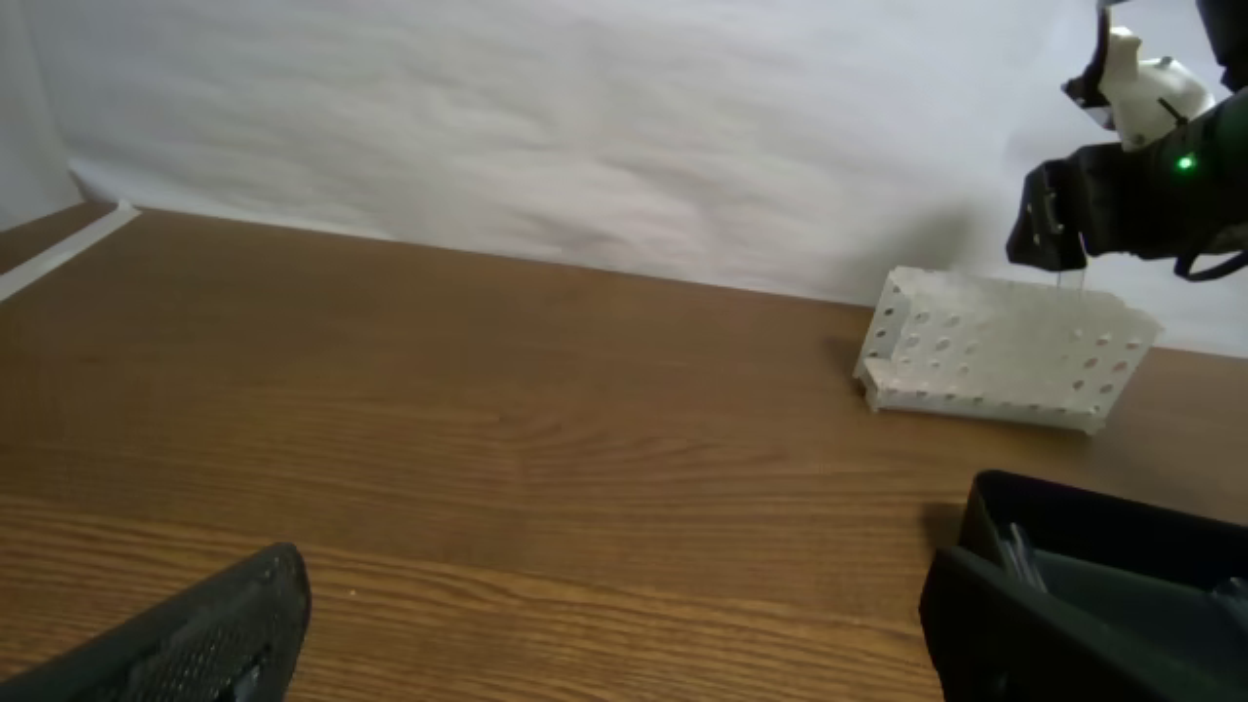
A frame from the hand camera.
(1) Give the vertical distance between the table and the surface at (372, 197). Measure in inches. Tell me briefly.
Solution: Its height is 1.8 inches.
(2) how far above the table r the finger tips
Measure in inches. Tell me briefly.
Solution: I'd estimate 6.9 inches.
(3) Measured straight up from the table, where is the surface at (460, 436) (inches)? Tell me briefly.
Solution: It's 0.0 inches up.
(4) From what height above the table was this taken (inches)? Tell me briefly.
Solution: It's 10.0 inches up.
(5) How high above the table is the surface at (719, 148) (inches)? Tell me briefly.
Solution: It's 5.3 inches up.
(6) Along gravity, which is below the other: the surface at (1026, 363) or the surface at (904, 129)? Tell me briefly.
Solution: The surface at (1026, 363) is lower.
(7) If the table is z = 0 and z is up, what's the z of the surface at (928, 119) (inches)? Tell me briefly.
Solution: It's 7.2 inches up.
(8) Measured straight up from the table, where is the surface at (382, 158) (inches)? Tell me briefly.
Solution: Its height is 3.4 inches.
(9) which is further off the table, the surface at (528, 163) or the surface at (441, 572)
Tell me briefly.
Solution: It's the surface at (528, 163).
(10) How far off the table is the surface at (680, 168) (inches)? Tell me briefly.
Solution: It's 4.4 inches up.
